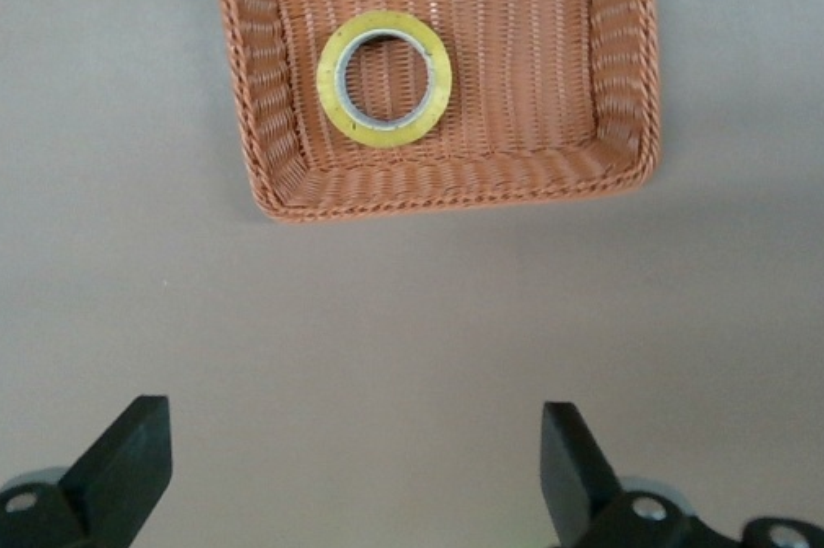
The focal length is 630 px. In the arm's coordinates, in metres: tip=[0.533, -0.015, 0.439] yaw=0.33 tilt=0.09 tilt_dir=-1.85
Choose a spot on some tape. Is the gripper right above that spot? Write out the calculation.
Tape: at (333, 101)
Going straight down, the gripper lands at: (406, 198)
Offset right in the image ≈ -0.059 m
Offset up in the image ≈ 0.085 m
Image right, in the arm's axes = (cos(yaw), sin(yaw)) = (cos(0.33), sin(0.33)) = (0.946, 0.324)
Image up, in the arm's axes = (-sin(yaw), cos(yaw)) = (-0.324, 0.946)
Move = offset right * image right + offset up * image up = -0.059 * (0.946, 0.324) + 0.085 * (-0.324, 0.946) = (-0.083, 0.061) m
New position = tip + move = (0.533, -0.015) + (-0.083, 0.061) = (0.450, 0.046) m
Distance to move = sqrt((-0.083)^2 + 0.061^2) = 0.103 m
Lined up (within 0.02 m)? 0.103 >= 0.02, so no
